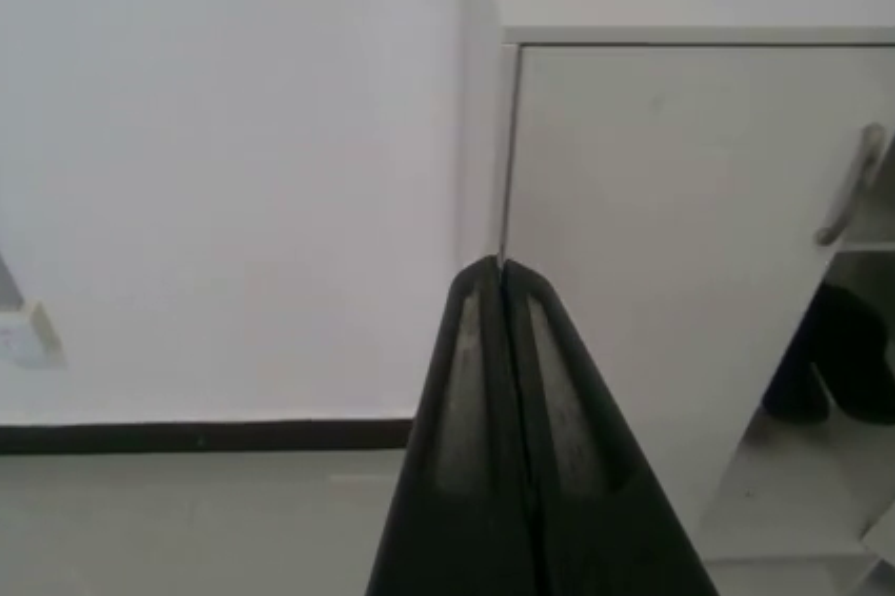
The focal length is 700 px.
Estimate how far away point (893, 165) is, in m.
0.620
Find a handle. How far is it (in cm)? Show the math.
Location: (860, 177)
Edge pixels: (826, 246), (882, 125)
Apparent size = sqrt((882 - 826)**2 + (246 - 125)**2) = 133 px
True size ~ 8.1 cm
Depth = focal length * true size / apparent size = 700 * 8.1 / 133 = 42.6 cm
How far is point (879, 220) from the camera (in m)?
0.554
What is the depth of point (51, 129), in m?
0.652
